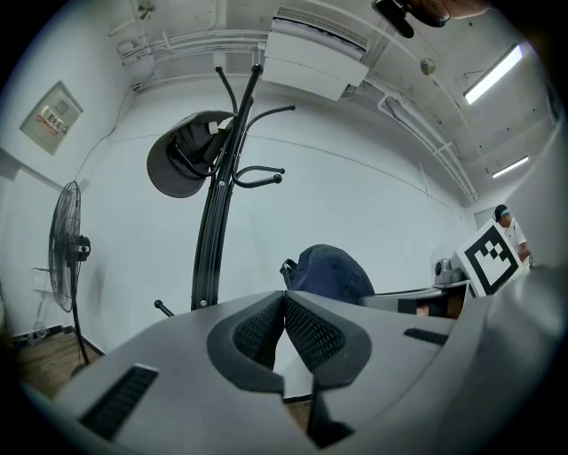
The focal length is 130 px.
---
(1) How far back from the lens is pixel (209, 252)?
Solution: around 24.8 centimeters
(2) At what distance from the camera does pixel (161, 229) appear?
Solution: around 73.0 centimeters
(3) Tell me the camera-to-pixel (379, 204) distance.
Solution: around 121.5 centimeters
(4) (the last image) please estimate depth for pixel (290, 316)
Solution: around 9.5 centimeters
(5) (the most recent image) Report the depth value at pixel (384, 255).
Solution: around 106.7 centimeters
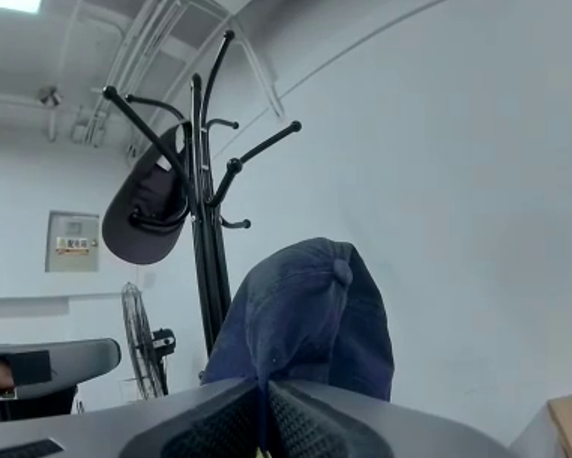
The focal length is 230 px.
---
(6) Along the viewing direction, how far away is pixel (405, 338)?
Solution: around 62.5 centimeters
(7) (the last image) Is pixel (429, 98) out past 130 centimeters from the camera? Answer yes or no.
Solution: no
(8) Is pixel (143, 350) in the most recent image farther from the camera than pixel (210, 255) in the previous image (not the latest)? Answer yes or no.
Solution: yes
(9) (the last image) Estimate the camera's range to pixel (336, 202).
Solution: around 87.5 centimeters
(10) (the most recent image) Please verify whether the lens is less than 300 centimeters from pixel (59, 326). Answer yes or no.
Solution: yes
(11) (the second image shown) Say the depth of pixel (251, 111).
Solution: around 130.3 centimeters
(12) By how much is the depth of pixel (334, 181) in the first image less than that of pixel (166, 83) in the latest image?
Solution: 70.0 centimeters
